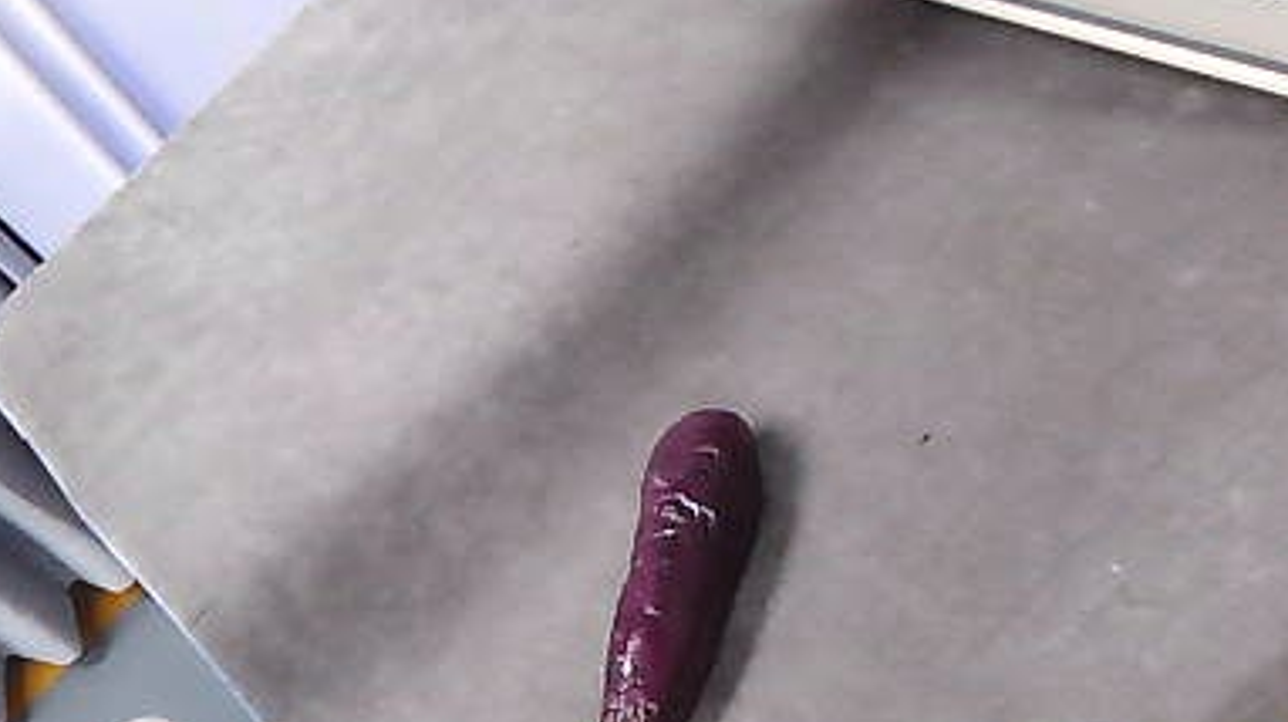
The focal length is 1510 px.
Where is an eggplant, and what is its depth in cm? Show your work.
Location: (696, 534)
Edge pixels: (616, 621), (718, 642)
Span in the image = sqrt((718 - 616)^2 + (642 - 621)^2) = 104 px
Actual span ≈ 3.8 cm
Depth = focal length * actual span / span in the image = 1510 * 3.8 / 104 = 55.2 cm
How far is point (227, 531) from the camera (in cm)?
71.8
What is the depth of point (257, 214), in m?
0.849
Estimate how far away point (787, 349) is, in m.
0.618
